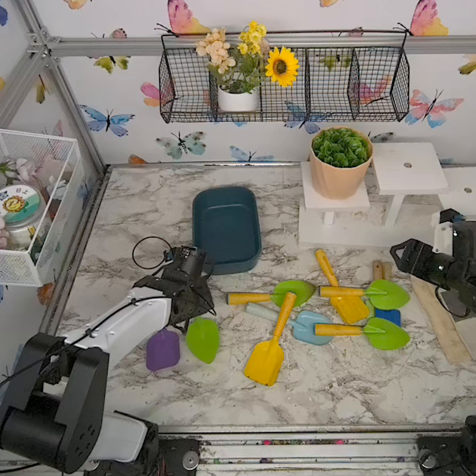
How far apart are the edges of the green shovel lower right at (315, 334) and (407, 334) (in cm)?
20.9
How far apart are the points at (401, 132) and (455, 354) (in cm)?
61.3
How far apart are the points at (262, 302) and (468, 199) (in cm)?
53.4
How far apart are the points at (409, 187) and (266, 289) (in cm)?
40.3
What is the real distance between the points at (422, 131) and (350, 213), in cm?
32.5
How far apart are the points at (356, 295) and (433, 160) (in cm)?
35.5
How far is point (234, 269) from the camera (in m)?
1.012
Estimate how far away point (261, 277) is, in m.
1.000
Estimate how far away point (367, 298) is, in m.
0.947
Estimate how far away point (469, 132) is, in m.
1.173
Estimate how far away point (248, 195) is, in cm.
108.8
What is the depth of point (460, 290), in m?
0.672
